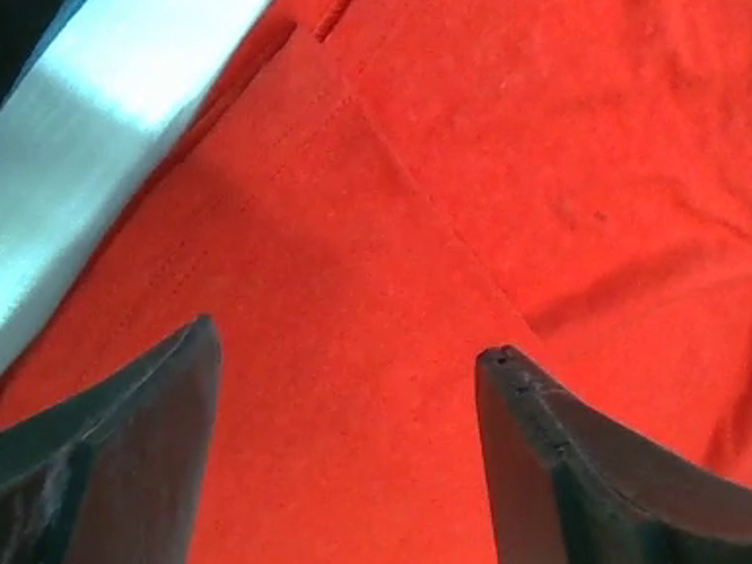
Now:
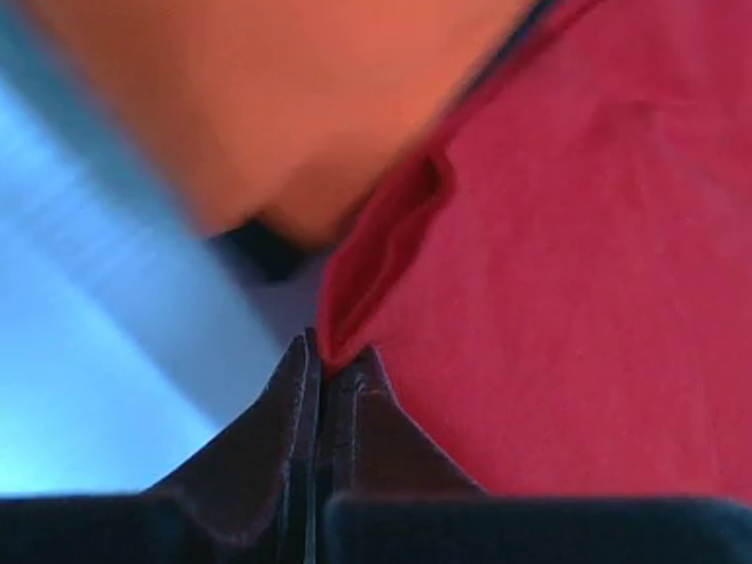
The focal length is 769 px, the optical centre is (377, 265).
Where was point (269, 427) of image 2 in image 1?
on the gripper
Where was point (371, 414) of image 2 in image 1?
on the gripper
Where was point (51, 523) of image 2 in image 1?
on the gripper
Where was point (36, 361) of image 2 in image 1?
out of view
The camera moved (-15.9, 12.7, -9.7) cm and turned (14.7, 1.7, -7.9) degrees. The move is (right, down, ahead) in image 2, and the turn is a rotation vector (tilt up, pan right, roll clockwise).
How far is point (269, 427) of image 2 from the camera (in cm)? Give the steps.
Match in image 1: it moves with the camera, so can't triangulate
Depth by eye: about 9.8 cm
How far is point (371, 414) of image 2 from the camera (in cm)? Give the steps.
Match in image 1: it moves with the camera, so can't triangulate
Depth by eye: about 10.3 cm
